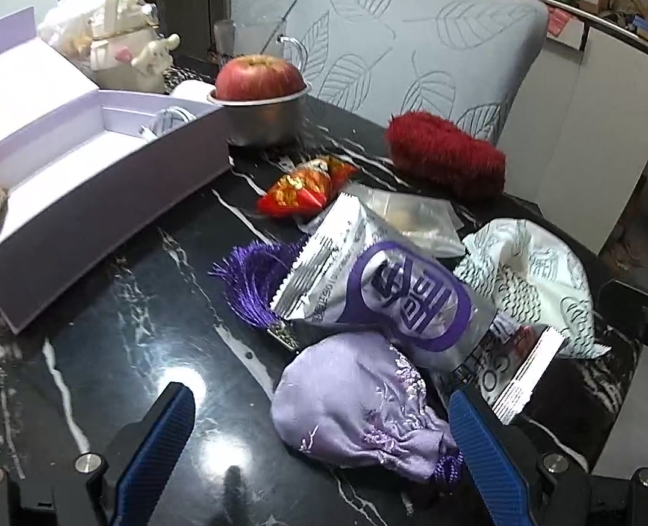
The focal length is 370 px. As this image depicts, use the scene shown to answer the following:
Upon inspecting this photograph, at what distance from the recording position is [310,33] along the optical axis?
530mm

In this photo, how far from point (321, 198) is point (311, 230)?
0.083 ft

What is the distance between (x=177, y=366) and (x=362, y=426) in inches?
3.86

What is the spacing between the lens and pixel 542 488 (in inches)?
2.43

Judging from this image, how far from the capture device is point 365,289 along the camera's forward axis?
0.492 ft

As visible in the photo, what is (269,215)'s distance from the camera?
0.255m

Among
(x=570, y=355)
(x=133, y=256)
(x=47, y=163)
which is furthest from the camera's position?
(x=47, y=163)

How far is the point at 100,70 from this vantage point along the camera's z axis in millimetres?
356

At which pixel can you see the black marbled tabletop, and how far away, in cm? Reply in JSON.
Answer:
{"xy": [176, 360], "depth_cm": 16.9}

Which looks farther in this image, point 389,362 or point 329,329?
point 329,329

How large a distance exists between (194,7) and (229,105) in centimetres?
326.9

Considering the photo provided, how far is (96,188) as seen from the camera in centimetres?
19.6

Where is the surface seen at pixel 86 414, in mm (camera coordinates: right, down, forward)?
(-116, 72, 142)

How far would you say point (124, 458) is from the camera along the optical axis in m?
0.069

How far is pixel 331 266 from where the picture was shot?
16.0cm

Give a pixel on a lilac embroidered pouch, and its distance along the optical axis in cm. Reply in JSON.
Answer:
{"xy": [356, 414], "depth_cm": 12.2}

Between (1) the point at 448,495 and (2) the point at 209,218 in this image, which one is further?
(2) the point at 209,218

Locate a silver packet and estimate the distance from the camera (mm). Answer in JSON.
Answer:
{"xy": [380, 288], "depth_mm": 149}

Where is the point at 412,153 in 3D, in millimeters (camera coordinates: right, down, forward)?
(70, -88, 280)

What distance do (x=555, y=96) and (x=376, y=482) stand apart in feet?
5.096
